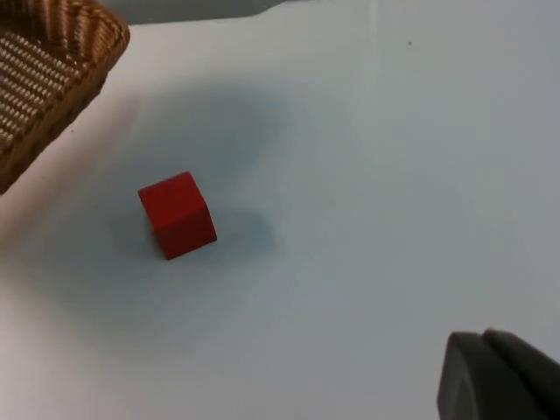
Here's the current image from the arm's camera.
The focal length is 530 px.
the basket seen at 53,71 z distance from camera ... 516 mm
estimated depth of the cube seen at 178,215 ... 450 mm
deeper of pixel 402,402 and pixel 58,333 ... pixel 58,333
